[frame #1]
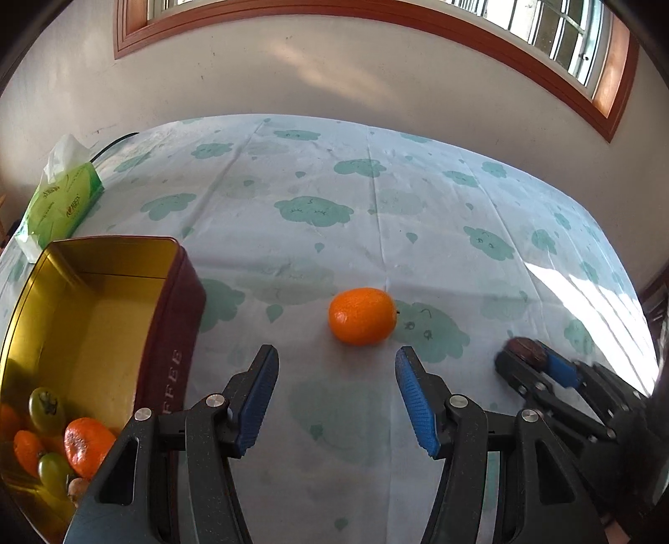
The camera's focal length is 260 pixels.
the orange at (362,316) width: 4.1 centimetres
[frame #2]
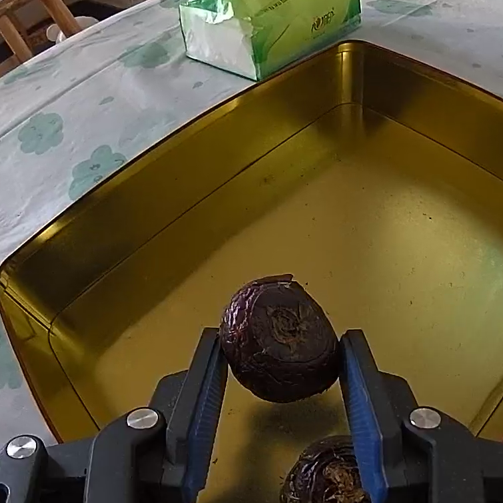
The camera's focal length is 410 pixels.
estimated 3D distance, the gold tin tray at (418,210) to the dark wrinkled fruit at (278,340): 12.6 centimetres
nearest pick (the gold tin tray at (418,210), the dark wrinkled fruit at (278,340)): The dark wrinkled fruit
